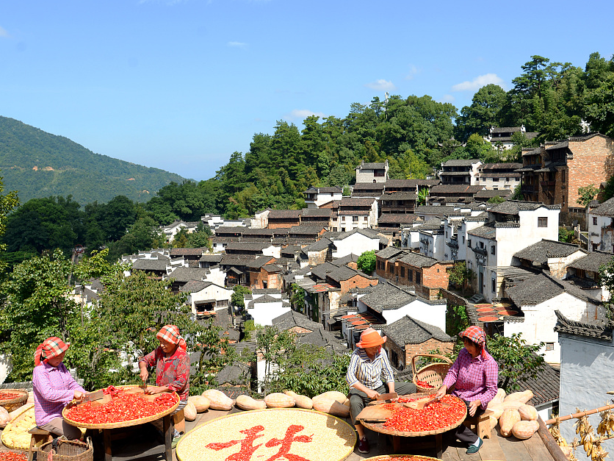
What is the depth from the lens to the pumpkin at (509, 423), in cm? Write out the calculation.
Opposite edges: (517, 409), (500, 434)
True span across the view ≈ 28.6 cm
Span in the image = √((517 − 500)² + (434 − 409)²) = 30 px
Focal length ≈ 550 px
Distance = focal length × true span / span in the image = 550 × 28.6 / 30 = 524.3 cm
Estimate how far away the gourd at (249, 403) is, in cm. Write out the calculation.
Opposite edges: (235, 399), (265, 408)
True span across the view ≈ 36.2 cm
Span in the image = √((265 − 235)² + (408 − 399)²) = 31 px
Distance = focal length × true span / span in the image = 550 × 36.2 / 31 = 642.3 cm
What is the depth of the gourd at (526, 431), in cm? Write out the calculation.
Opposite edges: (511, 428), (538, 428)
True span across the view ≈ 25.1 cm
Span in the image = 538 − 511 = 27 px
Distance = focal length × true span / span in the image = 550 × 25.1 / 27 = 511.3 cm
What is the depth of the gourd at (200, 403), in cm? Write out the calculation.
Opposite edges: (188, 403), (209, 403)
True span across the view ≈ 25.2 cm
Span in the image = 209 − 188 = 21 px
Distance = focal length × true span / span in the image = 550 × 25.2 / 21 = 660.0 cm
